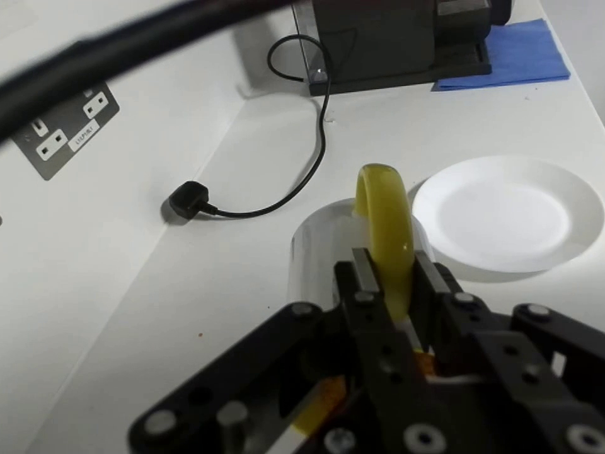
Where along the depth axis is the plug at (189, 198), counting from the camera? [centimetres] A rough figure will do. roughly 58 centimetres
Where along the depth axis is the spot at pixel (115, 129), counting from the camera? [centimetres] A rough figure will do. roughly 52 centimetres
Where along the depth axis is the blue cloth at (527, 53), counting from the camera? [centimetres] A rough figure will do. roughly 74 centimetres
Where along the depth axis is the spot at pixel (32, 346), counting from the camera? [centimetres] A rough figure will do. roughly 41 centimetres
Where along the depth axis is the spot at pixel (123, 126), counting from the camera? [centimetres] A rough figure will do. roughly 54 centimetres
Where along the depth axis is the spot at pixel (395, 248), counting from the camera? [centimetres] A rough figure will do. roughly 15 centimetres
